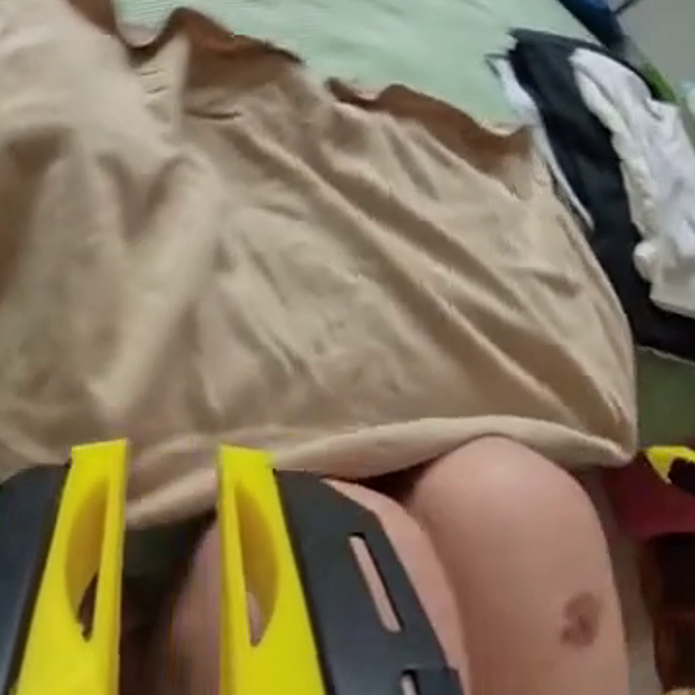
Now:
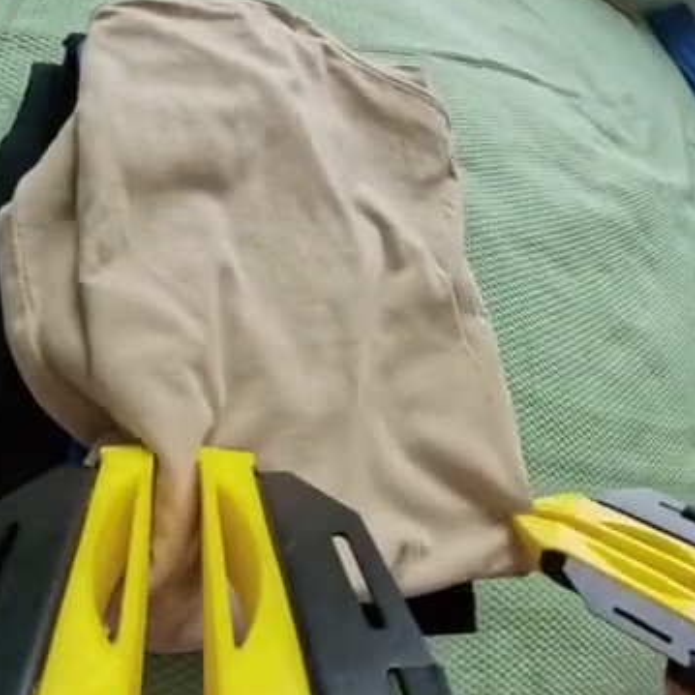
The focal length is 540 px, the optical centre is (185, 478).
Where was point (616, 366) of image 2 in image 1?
[334, 69]
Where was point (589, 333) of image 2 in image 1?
[287, 44]
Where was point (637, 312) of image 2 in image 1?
[364, 37]
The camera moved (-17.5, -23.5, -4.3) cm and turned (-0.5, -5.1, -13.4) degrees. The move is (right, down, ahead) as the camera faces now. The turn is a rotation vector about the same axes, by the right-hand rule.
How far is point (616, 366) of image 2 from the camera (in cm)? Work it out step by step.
Match in image 1: (334, 69)
Lens distortion: too large to triangulate
Depth ≈ 44.5 cm
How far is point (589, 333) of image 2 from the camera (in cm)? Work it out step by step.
Match in image 1: (287, 44)
Lens distortion: too large to triangulate
Depth ≈ 44.0 cm
